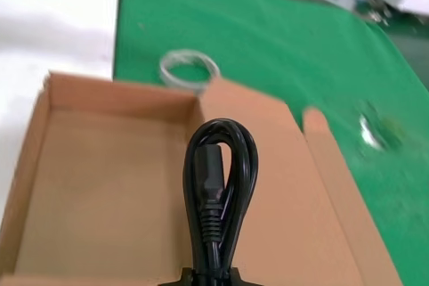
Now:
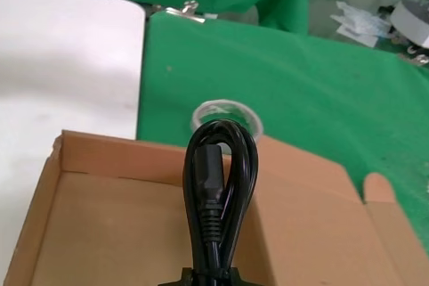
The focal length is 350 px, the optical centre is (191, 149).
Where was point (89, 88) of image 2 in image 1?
[70, 42]
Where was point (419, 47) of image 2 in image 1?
[394, 10]
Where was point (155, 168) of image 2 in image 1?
[126, 103]
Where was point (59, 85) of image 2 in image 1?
[43, 40]
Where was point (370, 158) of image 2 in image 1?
[313, 98]
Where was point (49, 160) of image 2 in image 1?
[40, 93]
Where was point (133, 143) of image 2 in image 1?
[106, 80]
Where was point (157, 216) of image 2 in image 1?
[129, 140]
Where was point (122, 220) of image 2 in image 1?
[101, 142]
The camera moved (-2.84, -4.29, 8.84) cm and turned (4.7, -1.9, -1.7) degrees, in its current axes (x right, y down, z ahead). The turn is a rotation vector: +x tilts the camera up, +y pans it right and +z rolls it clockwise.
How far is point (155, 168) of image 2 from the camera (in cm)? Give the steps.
Match in image 1: (126, 103)
Lens distortion: small
With the camera's turn undone = (126, 103) rotated by (-4.7, 1.9, 1.7) degrees = (139, 130)
Disparity in y = 130 - 168 = -38 px
Pixels from centre = 130 - 149 = -19 px
Depth = (focal length · move down - pixels from centre · move ahead) / disparity = (350 · (-4.29) - (-19) · 8.84) / (-38) = (-1501.5 - (-167.96)) / (-38) = -1333.54 / (-38) = 35.1 cm
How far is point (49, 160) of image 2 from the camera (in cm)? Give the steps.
Match in image 1: (40, 93)
Lens distortion: small
With the camera's turn undone = (40, 93) rotated by (-4.7, 1.9, 1.7) degrees = (56, 119)
Disparity in y = 119 - 160 = -41 px
Pixels from centre = 119 - 149 = -30 px
Depth = (focal length · move down - pixels from centre · move ahead) / disparity = (350 · (-4.29) - (-30) · 8.84) / (-41) = (-1501.5 - (-265.2)) / (-41) = -1236.3 / (-41) = 30.2 cm
